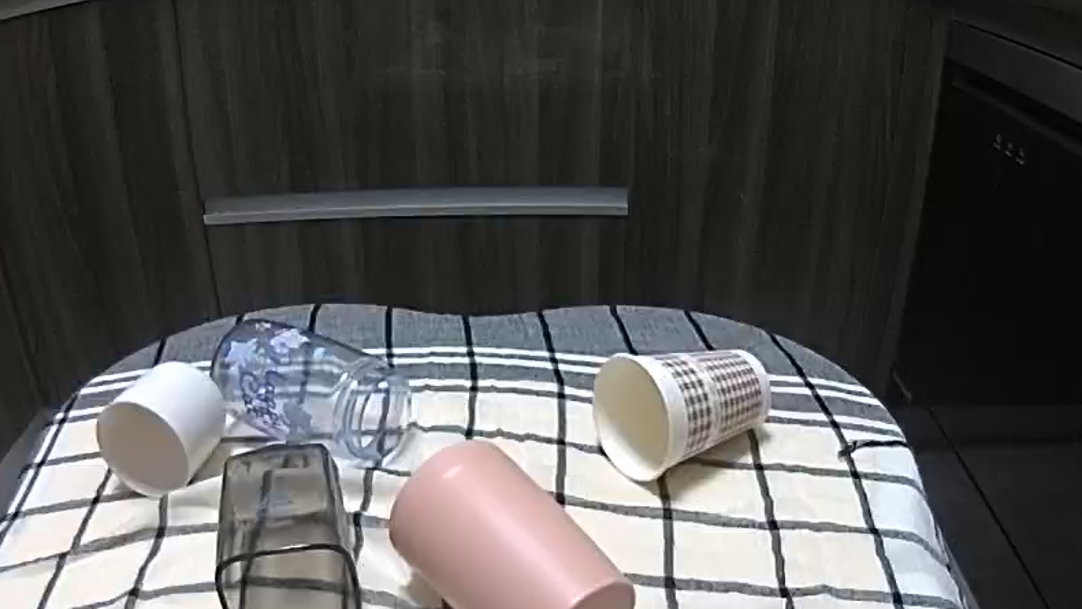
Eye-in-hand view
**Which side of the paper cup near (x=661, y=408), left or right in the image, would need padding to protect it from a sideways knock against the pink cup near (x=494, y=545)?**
left

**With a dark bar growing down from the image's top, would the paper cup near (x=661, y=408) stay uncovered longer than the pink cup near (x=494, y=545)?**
no

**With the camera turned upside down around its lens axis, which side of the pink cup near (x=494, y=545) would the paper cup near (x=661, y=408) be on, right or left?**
left

